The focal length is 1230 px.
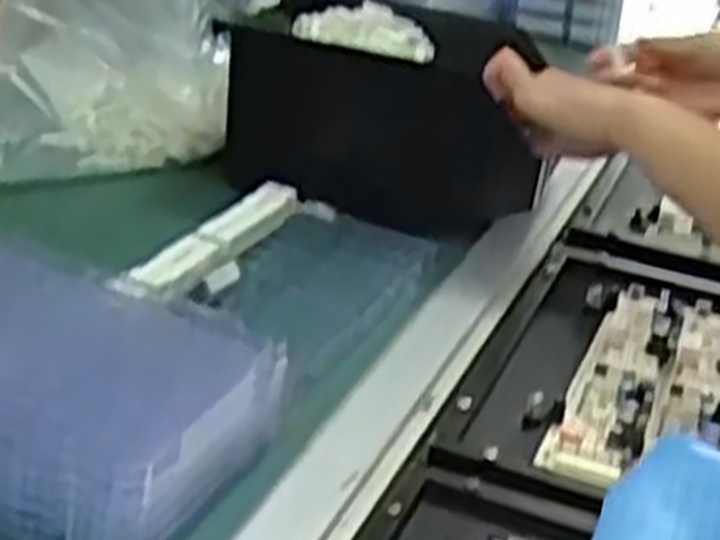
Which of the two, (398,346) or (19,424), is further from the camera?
(398,346)

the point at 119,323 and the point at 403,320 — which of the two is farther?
the point at 403,320

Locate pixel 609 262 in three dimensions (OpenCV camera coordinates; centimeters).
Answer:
(16.1, -0.5, 79.5)

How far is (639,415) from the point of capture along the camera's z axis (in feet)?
2.10

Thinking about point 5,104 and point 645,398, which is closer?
point 645,398

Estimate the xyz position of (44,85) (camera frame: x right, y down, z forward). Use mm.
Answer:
(-234, -137, 914)

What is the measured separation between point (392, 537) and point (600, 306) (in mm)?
277

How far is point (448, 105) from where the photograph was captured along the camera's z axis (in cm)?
77.8

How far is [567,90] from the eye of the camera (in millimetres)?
738

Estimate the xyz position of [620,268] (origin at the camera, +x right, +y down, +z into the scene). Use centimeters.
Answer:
(16.7, -0.1, 78.8)

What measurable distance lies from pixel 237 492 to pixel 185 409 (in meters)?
0.07

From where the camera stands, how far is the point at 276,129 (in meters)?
0.83

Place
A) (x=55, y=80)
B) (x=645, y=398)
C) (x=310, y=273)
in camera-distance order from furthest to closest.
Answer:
1. (x=55, y=80)
2. (x=310, y=273)
3. (x=645, y=398)

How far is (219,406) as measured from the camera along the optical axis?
53.3cm

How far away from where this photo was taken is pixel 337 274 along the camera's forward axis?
730mm

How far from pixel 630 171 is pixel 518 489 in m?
0.34

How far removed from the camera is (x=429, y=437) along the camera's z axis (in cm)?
60.5

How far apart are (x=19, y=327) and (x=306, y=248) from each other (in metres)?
0.24

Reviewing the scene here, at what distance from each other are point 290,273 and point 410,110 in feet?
0.49

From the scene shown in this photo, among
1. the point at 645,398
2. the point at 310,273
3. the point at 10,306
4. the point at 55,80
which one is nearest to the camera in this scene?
the point at 10,306

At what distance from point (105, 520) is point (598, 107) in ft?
1.31

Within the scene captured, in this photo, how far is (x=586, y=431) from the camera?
0.62 m

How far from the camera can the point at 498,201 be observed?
32.63 inches
